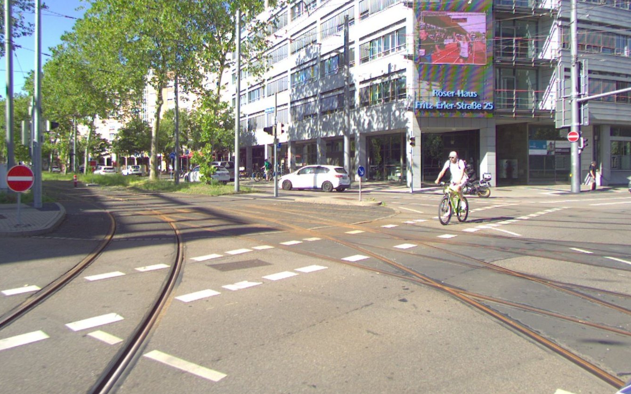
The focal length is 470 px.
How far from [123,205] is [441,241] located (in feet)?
39.5

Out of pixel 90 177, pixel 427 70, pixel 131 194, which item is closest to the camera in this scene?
pixel 131 194

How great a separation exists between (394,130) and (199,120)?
16.4 meters

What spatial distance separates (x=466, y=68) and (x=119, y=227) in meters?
27.0

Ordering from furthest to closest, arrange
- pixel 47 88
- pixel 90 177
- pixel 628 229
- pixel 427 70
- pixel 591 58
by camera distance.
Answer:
pixel 47 88 → pixel 90 177 → pixel 591 58 → pixel 427 70 → pixel 628 229

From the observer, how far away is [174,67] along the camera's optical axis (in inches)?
1378

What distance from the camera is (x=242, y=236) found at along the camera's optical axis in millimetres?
9804

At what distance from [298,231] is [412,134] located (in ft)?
62.6

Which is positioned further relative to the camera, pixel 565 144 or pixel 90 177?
pixel 90 177

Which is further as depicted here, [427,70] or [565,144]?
[565,144]

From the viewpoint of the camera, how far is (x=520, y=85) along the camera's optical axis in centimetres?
3543

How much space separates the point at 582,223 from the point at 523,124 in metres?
24.6

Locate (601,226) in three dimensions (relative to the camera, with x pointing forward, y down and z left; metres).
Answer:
(12.20, 0.64, -6.81)

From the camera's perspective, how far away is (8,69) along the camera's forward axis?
16.5 meters

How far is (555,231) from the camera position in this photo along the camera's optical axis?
11.1m

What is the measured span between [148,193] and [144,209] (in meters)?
8.72

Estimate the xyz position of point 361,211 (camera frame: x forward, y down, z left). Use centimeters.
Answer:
(1500, 43, -141)

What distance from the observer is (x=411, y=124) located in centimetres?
3125

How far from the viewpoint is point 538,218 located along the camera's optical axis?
45.1 feet

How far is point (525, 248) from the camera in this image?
8.86 meters

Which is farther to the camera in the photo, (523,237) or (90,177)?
(90,177)

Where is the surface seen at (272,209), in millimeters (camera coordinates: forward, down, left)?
(15158, 400, 1412)

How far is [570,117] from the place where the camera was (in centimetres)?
3103
